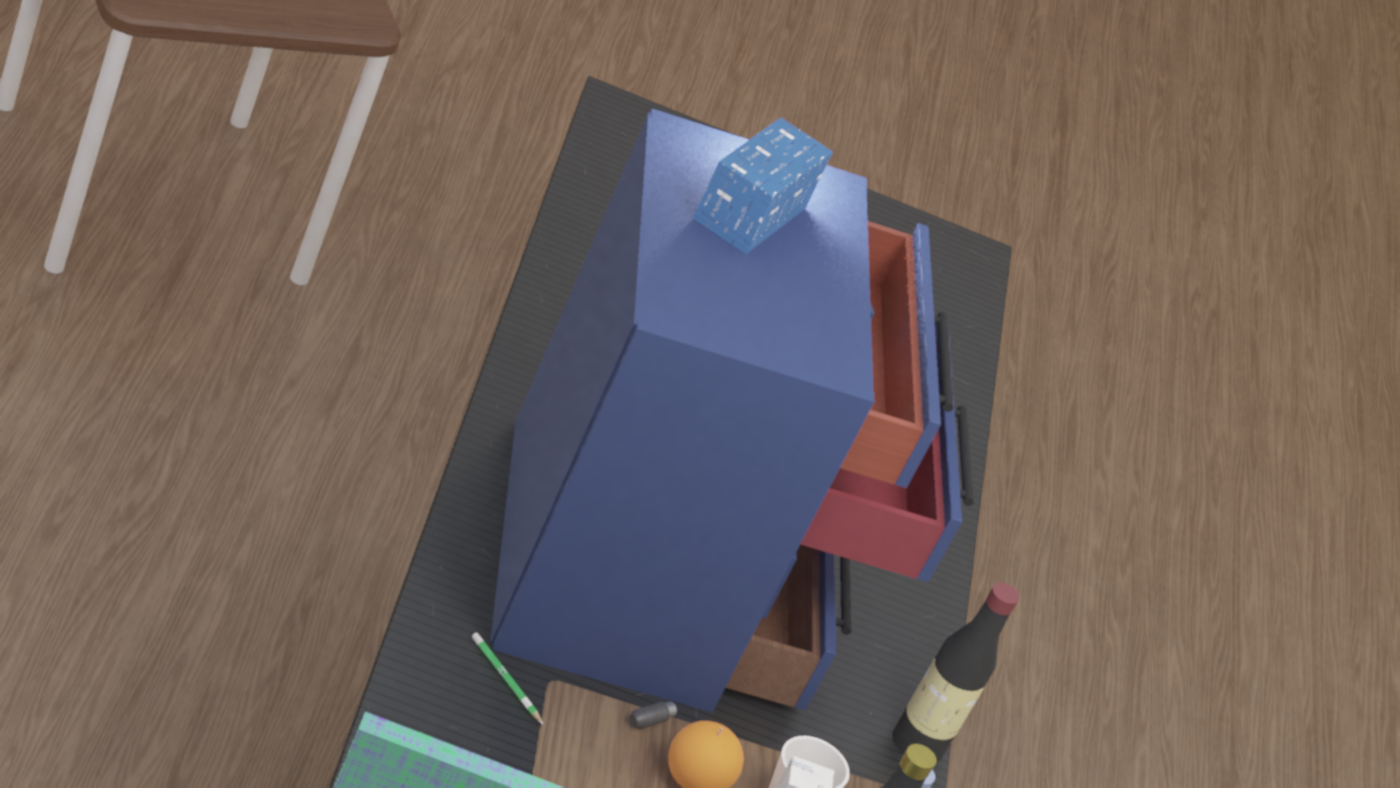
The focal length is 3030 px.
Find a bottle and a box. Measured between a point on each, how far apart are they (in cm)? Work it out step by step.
Bottle: at (956, 677), depth ≈ 313.8 cm
Box: at (762, 185), depth ≈ 297.3 cm
Offset in the image plane ≈ 53.8 cm
Depth offset = 313.8 - 297.3 = 16.5 cm
Distance = sqrt(offset in the image plane^2 + depth offset^2) = sqrt(53.8^2 + 16.5^2) = 56.3 cm
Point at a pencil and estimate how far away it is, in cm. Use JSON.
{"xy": [506, 676], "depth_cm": 307.6}
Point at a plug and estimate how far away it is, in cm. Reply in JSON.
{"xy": [652, 714], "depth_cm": 309.1}
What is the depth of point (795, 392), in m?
2.89
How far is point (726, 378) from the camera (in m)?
2.88
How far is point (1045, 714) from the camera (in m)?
4.45
